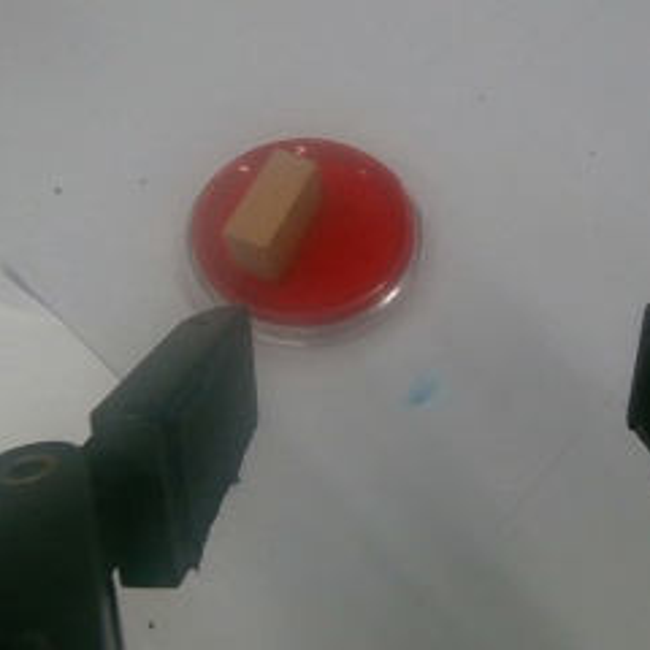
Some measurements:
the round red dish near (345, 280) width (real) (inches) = 3
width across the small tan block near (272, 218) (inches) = 1
